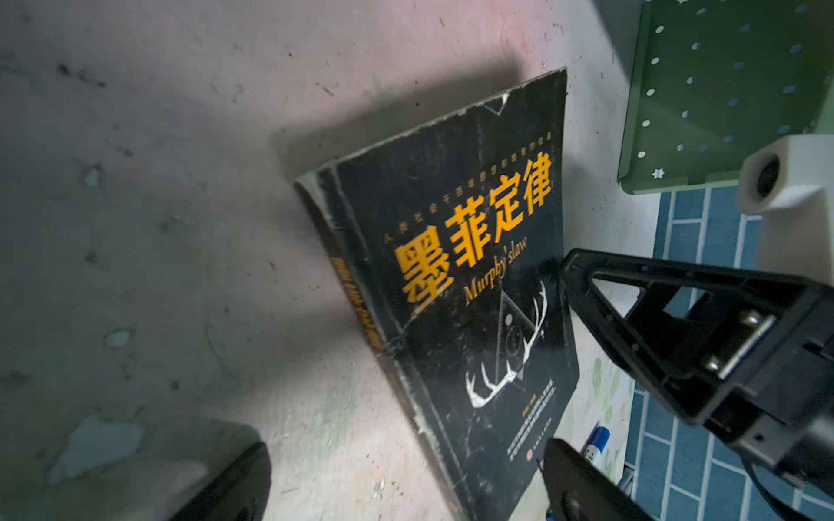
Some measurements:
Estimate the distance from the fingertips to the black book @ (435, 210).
0.078 m
